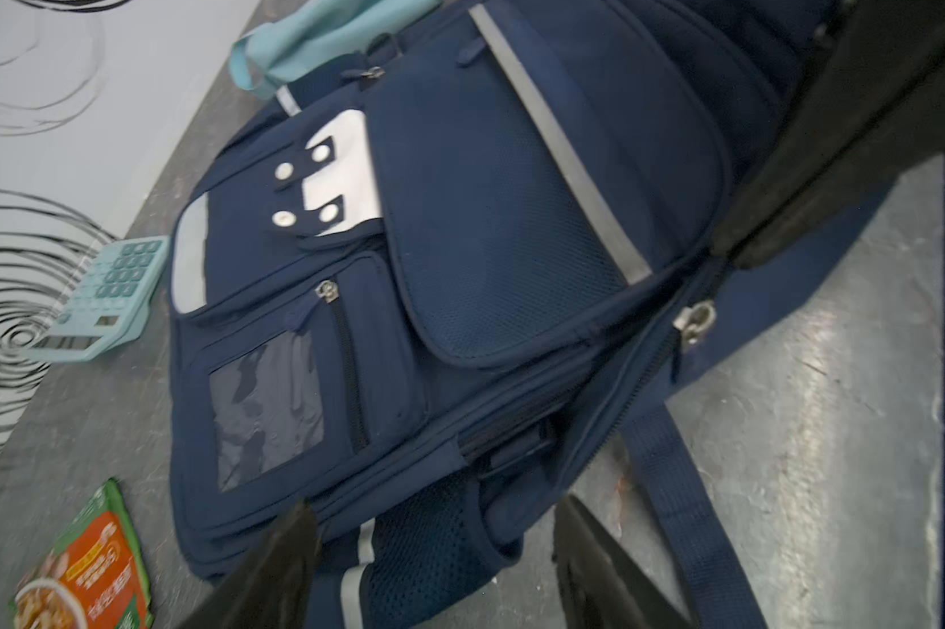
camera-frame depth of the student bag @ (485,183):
217 millimetres
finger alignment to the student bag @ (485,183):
31 millimetres to the right, then 43 millimetres up
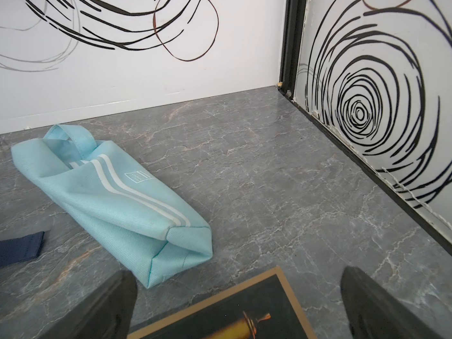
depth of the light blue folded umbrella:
186 millimetres
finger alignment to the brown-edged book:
5 millimetres to the left, then 83 millimetres down
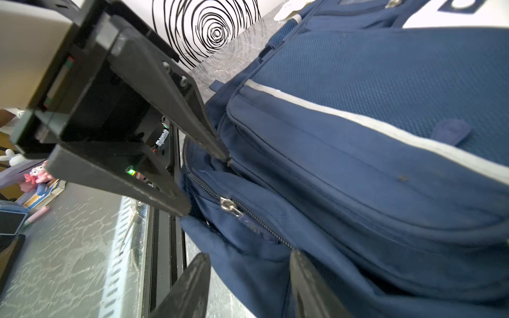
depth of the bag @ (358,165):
100 millimetres
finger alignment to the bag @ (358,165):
63 millimetres to the right, then 39 millimetres up
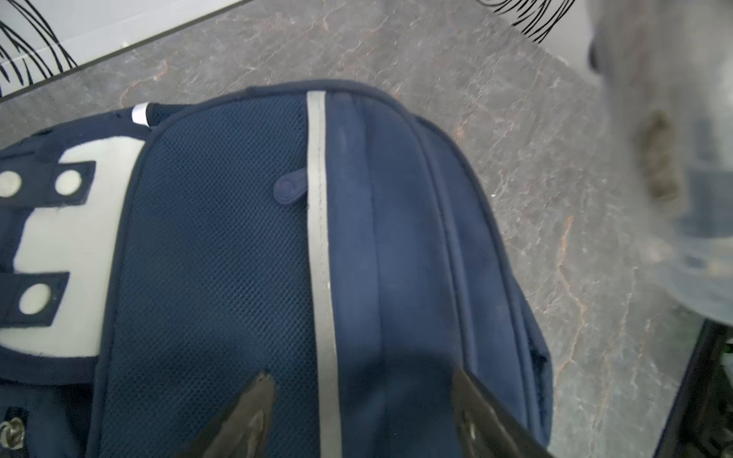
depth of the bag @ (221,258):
125 millimetres
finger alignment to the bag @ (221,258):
68 millimetres to the left, then 22 millimetres up
